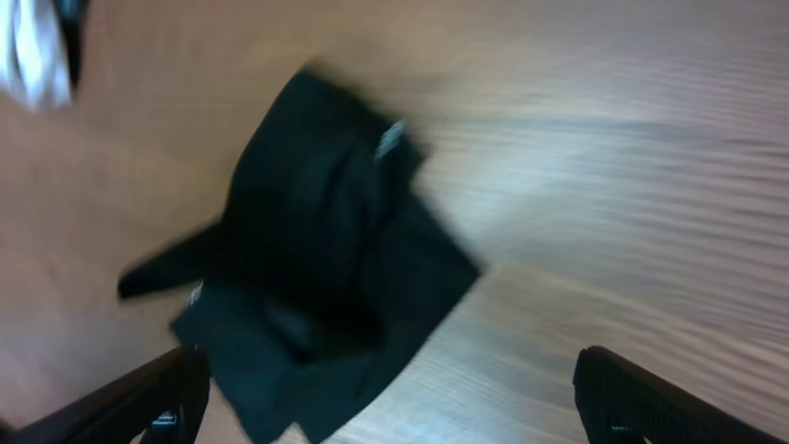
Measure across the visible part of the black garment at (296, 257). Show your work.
Real span ≈ 20.5 cm
Opposite edges: (228, 199), (412, 356)
Span in pixels = √((412 − 228)² + (356 − 199)²) = 242 px
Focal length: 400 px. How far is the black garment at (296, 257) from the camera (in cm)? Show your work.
Depth = focal length × real span ÷ span in pixels = 400 × 20.5 ÷ 242 = 33.9 cm
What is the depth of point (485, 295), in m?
0.294
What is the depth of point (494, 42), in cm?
28.7
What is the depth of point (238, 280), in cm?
32.3
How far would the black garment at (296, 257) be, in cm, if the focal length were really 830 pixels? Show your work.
Depth = focal length × real span ÷ span in pixels = 830 × 20.5 ÷ 242 = 70.3 cm
